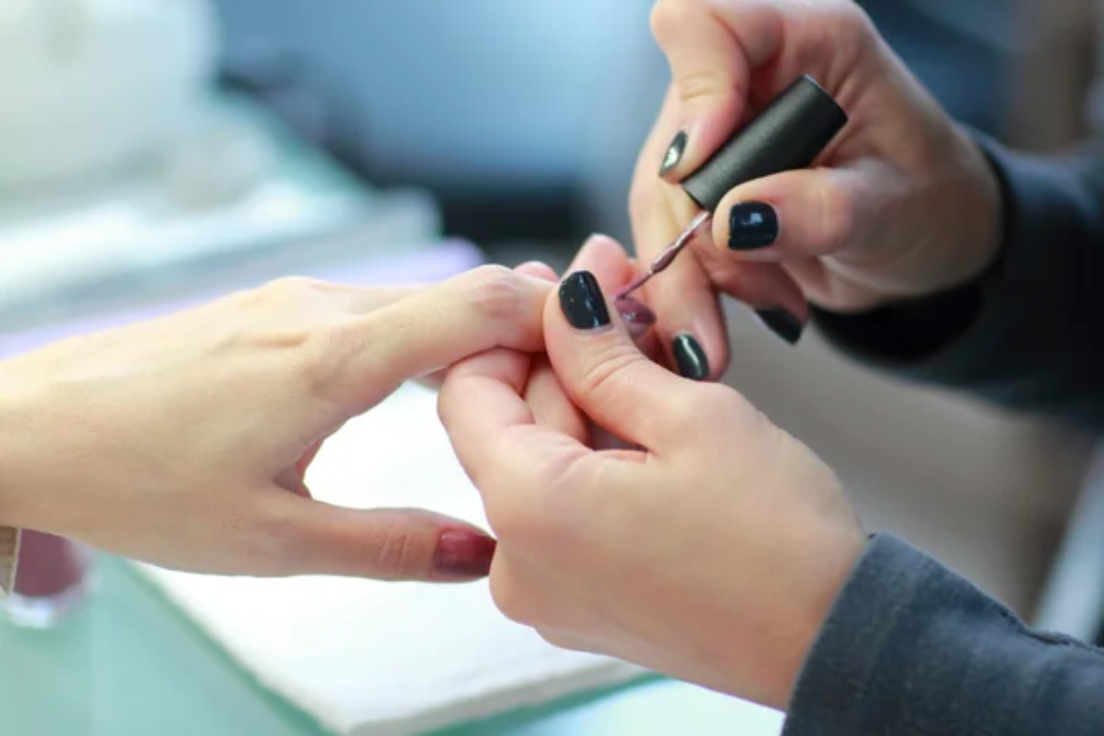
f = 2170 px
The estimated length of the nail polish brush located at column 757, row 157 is 7.0 cm.
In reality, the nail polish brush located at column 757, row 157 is 1.3 cm wide.
